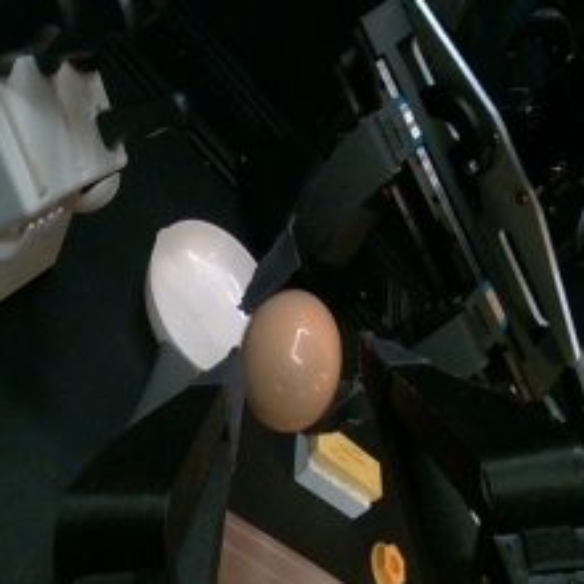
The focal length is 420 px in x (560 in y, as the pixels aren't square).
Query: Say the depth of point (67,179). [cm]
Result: 20.0 cm.
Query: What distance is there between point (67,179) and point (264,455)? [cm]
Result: 21.0 cm.
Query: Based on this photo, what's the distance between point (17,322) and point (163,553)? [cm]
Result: 24.0 cm.
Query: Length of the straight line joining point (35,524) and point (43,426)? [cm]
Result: 4.1 cm.
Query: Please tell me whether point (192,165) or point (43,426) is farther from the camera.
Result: Point (192,165).
